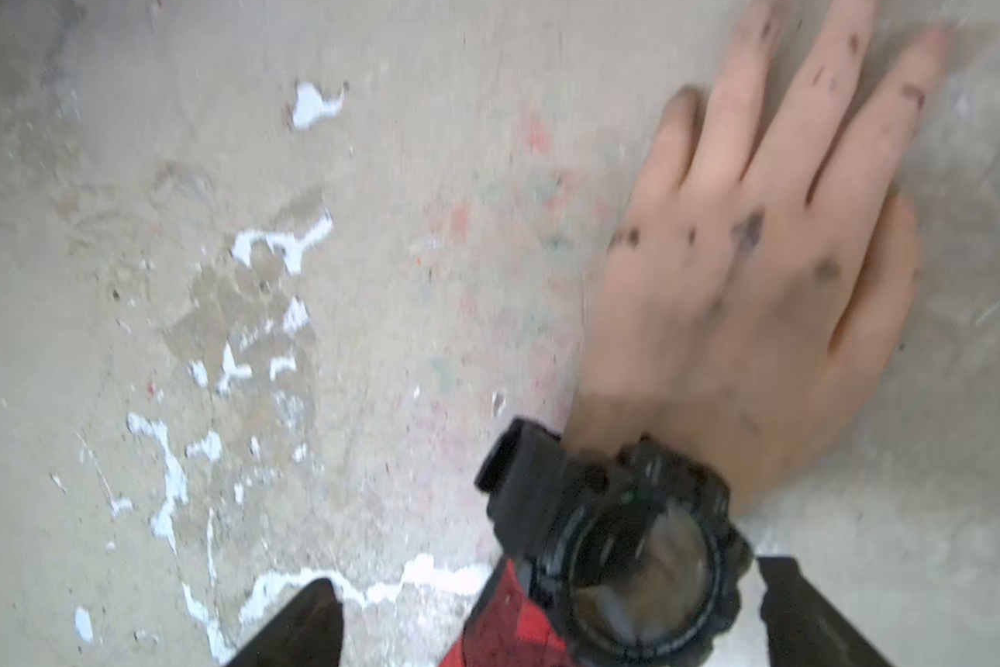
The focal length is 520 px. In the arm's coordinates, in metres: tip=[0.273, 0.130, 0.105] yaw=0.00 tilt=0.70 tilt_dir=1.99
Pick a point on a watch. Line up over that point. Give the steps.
Watch: pixel (640, 564)
Spot straight below the gripper: (597, 559)
Offset right in the image ≈ 0.009 m
Offset up in the image ≈ -0.002 m
Image right, in the arm's axes = (cos(yaw), sin(yaw)) = (cos(0.00), sin(0.00)) = (1.000, 0.000)
Image up, in the arm's axes = (-sin(yaw), cos(yaw)) = (0.000, 1.000)
Move = offset right × image right + offset up × image up = 0.009 × (1.000, 0.000) + (-0.002) × (0.000, 1.000) = (0.009, -0.002) m
Goal = tip + move = (0.273, 0.130) + (0.009, -0.002) = (0.282, 0.128) m
Length of the move = √(0.009² + (-0.002)²) = 0.009 m
Lined up before moving (within 0.02 m)? 0.009 < 0.02, so yes
